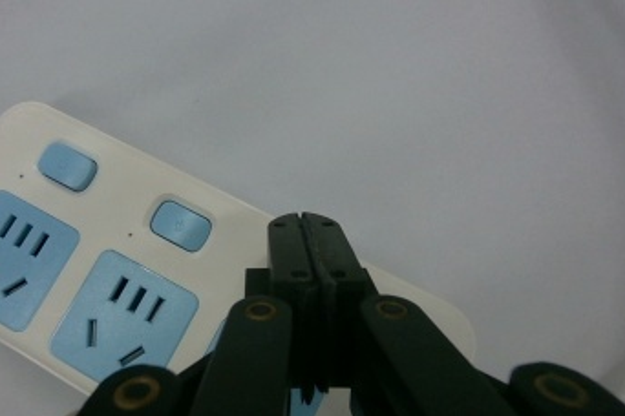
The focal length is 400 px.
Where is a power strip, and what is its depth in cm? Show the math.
Pixel: (81, 250)
Edges: (26, 357), (149, 156)
Size in the image = √((149 - 26)² + (357 - 156)²) = 236 px
True size ≈ 6.9 cm
Depth = focal length × true size / size in the image = 400 × 6.9 / 236 = 11.7 cm
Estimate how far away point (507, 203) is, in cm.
15.1
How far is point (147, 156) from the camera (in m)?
0.127
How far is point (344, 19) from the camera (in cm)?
17.0
